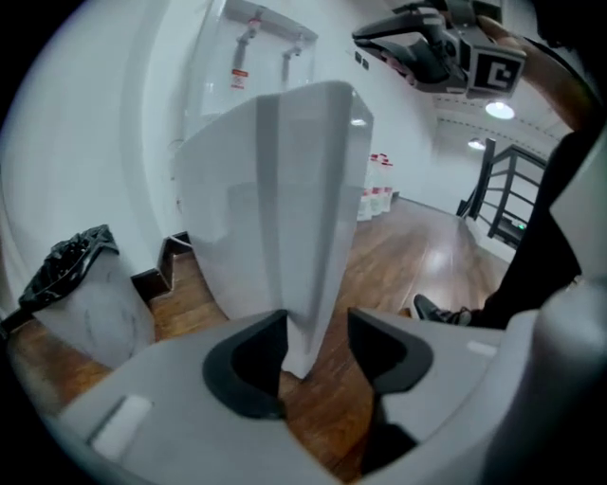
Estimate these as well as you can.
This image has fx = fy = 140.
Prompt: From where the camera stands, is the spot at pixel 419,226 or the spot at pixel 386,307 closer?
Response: The spot at pixel 386,307.

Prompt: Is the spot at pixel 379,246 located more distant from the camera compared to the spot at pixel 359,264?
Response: Yes.

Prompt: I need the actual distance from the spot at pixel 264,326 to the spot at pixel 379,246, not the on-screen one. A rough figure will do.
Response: Approximately 74 cm.

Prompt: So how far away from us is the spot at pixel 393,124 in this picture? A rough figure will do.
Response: Approximately 124 cm.

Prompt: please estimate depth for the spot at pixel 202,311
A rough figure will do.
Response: Approximately 32 cm.

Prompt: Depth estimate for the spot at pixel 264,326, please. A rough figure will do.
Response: Approximately 8 cm.

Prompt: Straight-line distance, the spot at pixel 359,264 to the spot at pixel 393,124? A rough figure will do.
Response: Approximately 181 cm.

